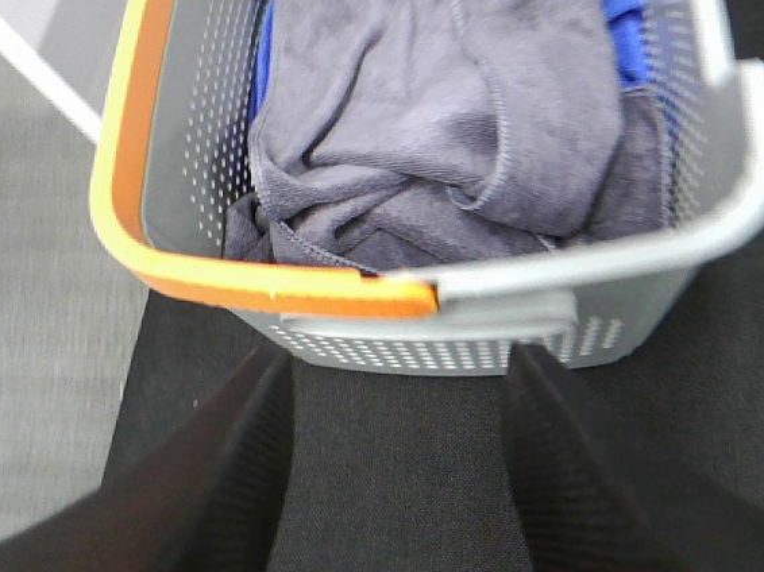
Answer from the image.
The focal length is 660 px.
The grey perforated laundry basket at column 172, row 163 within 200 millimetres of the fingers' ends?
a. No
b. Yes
a

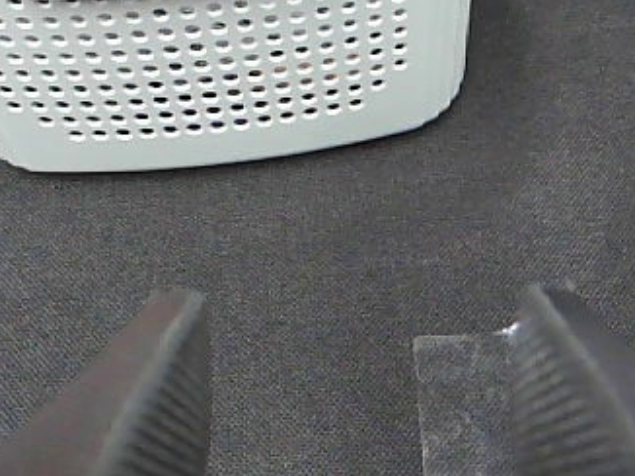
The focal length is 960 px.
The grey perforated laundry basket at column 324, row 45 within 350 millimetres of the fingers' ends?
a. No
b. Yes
b

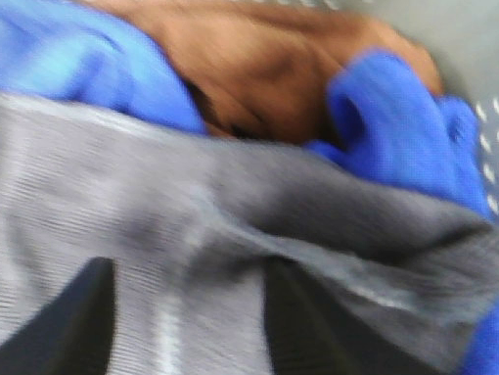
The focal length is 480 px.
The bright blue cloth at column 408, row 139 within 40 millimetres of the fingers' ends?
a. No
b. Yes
a

